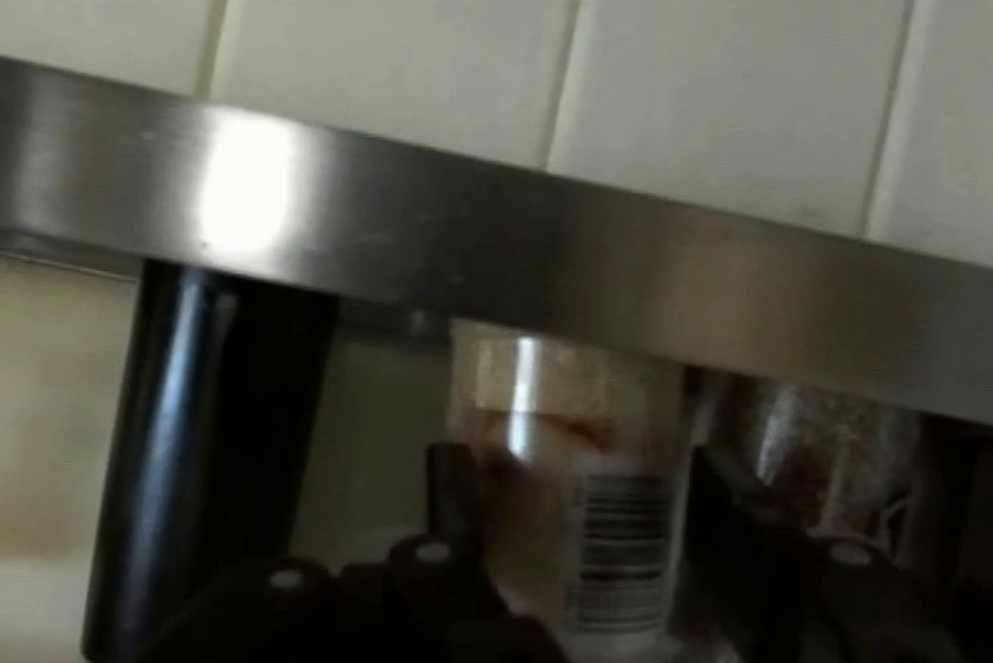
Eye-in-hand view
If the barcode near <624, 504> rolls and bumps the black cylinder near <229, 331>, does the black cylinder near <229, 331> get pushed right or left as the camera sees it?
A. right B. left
B

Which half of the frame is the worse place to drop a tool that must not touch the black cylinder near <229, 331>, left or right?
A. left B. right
A

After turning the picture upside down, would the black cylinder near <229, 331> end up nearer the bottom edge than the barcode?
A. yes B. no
A

